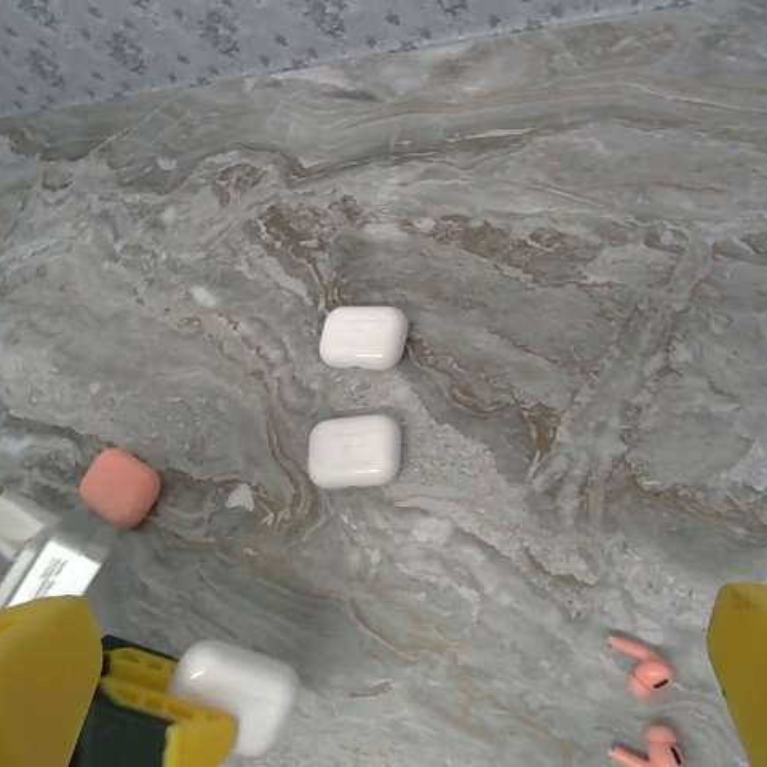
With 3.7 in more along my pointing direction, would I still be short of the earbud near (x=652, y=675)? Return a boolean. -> True
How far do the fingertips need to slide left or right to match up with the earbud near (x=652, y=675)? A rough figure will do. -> Right: 12 cm
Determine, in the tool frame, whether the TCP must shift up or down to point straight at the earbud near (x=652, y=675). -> Down
